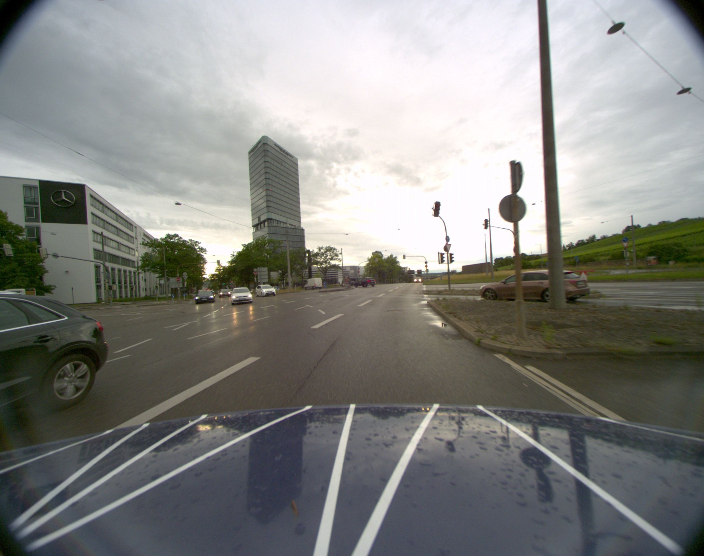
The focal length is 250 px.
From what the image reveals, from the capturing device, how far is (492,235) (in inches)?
1577

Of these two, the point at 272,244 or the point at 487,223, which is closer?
the point at 487,223

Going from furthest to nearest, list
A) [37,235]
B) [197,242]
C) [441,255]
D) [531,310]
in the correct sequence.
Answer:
[197,242] → [37,235] → [441,255] → [531,310]

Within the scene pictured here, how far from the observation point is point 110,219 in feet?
181

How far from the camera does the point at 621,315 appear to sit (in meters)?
6.90

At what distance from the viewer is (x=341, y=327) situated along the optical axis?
837cm

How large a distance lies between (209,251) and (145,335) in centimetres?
5948

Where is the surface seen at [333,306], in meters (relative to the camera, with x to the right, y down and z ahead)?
(-1.17, 1.53, 14.50)

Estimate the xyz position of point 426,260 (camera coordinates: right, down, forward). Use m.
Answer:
(15.37, -4.31, 52.43)

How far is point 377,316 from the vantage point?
32.9ft

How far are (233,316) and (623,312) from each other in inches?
610

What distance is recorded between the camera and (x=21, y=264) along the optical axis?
36.8m

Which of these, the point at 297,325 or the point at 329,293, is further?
the point at 329,293

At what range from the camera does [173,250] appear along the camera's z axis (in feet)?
184

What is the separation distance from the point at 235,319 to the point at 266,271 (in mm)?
40903

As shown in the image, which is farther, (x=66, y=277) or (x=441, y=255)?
(x=66, y=277)

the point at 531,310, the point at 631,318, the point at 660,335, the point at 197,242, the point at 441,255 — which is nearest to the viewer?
the point at 660,335

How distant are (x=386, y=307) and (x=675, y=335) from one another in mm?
9413

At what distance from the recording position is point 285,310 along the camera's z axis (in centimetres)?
1365

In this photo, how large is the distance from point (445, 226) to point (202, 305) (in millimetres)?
24129

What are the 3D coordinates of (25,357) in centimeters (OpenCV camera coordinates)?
(-365, 86, 276)

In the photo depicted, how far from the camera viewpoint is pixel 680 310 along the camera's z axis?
7734mm

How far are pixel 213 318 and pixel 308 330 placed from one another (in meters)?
7.34
